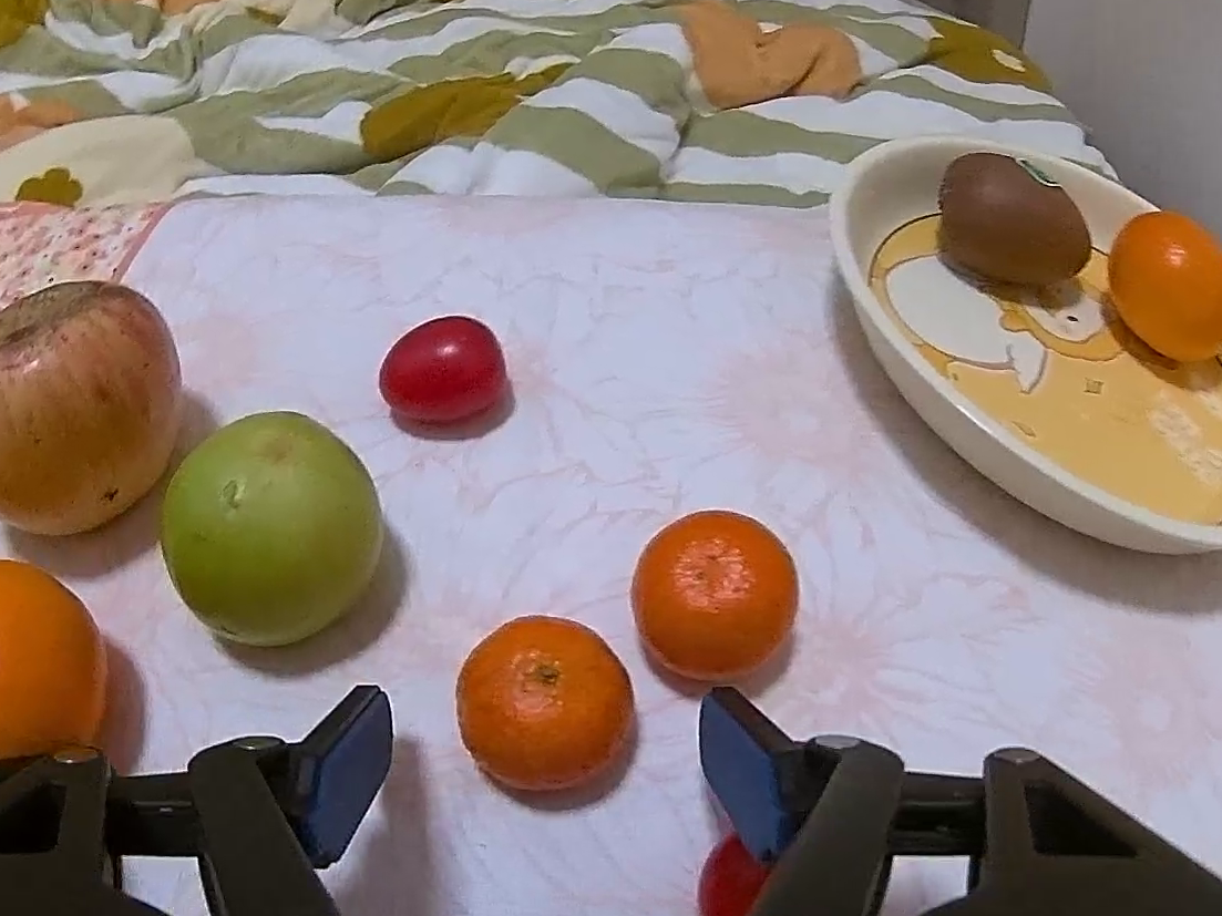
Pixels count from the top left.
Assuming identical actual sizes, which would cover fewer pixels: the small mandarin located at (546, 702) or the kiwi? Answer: the kiwi
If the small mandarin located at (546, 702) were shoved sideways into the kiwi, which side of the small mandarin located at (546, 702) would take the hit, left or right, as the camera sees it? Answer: right
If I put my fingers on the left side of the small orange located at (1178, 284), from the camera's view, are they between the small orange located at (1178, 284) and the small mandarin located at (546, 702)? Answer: yes
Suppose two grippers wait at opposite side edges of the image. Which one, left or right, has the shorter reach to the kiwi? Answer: right
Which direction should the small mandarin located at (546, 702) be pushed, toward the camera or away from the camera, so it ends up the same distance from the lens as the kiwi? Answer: away from the camera
